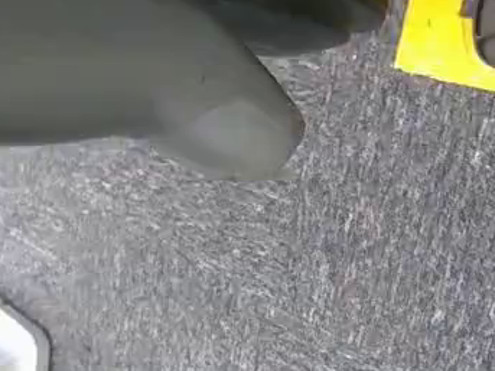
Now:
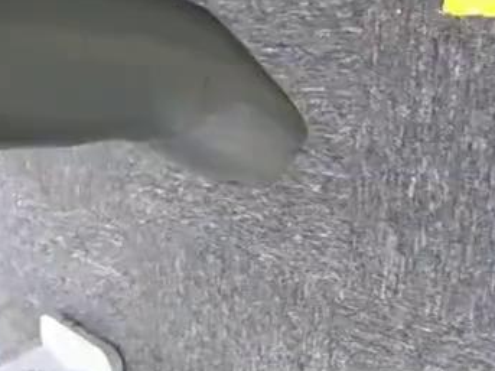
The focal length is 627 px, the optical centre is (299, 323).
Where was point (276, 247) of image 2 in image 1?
[215, 258]
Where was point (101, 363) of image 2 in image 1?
[28, 344]
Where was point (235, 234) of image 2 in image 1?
[177, 239]
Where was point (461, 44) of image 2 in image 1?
[407, 98]
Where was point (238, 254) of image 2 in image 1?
[178, 259]
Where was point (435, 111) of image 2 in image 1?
[377, 156]
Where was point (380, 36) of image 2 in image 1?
[335, 77]
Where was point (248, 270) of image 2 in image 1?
[186, 275]
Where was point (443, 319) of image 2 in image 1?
[364, 349]
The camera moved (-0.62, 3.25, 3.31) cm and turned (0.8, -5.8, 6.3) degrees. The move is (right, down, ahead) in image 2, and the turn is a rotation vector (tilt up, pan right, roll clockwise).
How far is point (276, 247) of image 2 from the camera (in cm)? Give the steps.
Same point in image 1: (215, 258)
Lens distortion: small
With the camera's turn undone = (215, 258) rotated by (-0.8, 5.8, -6.3) degrees = (273, 273)
Shift in y = 273 - 247 = 26 px
Pixels from centre = 273 - 323 = -50 px
Depth = (focal length * move down - pixels from centre * move ahead) / shift = (627 * 3.25 - (-50) * 3.31) / 26 = (2037.75 - (-165.5)) / 26 = 2203.25 / 26 = 84.7 cm
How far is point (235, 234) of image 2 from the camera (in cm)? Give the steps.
Same point in image 1: (177, 239)
Lens distortion: small
With the camera's turn undone = (177, 239) rotated by (-0.8, 5.8, -6.3) degrees = (234, 259)
Shift in y = 259 - 234 = 25 px
Pixels from centre = 259 - 323 = -64 px
Depth = (focal length * move down - pixels from centre * move ahead) / shift = (627 * 3.25 - (-64) * 3.31) / 25 = (2037.75 - (-211.84)) / 25 = 2249.59 / 25 = 90.0 cm
